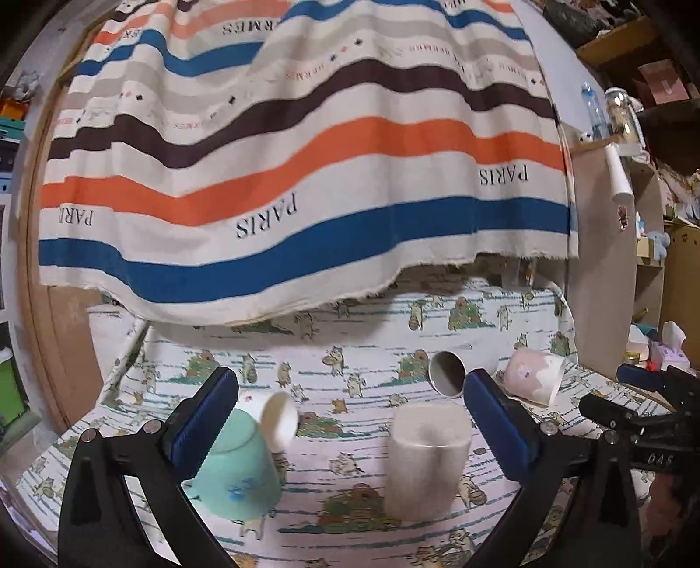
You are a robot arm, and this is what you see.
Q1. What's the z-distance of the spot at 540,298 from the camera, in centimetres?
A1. About 50 centimetres

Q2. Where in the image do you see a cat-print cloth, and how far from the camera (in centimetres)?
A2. 350,436, 32 centimetres

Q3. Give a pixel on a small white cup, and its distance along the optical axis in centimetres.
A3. 277,419, 31 centimetres

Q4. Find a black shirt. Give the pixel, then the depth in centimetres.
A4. Not in view

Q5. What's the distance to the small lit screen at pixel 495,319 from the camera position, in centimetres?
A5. Small lit screen not visible

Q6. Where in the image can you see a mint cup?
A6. 238,472

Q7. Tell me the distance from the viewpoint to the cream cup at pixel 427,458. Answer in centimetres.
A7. About 16 centimetres

